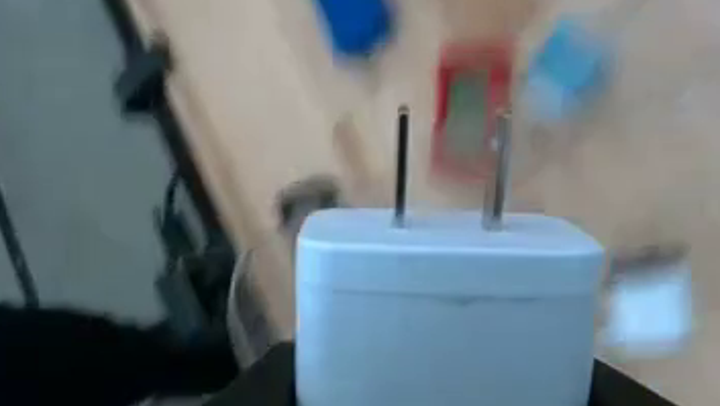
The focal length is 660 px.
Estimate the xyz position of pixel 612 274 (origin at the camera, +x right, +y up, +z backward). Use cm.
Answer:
(11.4, -3.2, -29.6)

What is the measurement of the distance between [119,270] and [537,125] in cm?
113.3

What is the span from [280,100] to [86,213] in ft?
3.514

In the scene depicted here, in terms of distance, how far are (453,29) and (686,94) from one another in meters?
0.116

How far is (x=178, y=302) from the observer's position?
1.262ft

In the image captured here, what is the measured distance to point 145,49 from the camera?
18.32 inches

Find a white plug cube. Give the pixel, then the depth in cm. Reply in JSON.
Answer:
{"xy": [449, 398], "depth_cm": 7.0}

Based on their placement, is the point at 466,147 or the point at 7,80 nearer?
the point at 466,147

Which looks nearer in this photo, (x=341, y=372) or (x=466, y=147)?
(x=341, y=372)

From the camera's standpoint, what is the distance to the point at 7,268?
1.492 meters

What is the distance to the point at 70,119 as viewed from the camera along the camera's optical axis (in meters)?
1.370

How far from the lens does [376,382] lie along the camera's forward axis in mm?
72

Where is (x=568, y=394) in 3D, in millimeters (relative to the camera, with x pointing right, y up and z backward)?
(23, -21, -71)

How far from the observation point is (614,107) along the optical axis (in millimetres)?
299

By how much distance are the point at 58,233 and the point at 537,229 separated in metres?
1.472

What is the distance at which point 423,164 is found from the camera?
13.78 inches

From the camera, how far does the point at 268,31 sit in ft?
1.352

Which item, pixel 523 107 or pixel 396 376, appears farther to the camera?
pixel 523 107
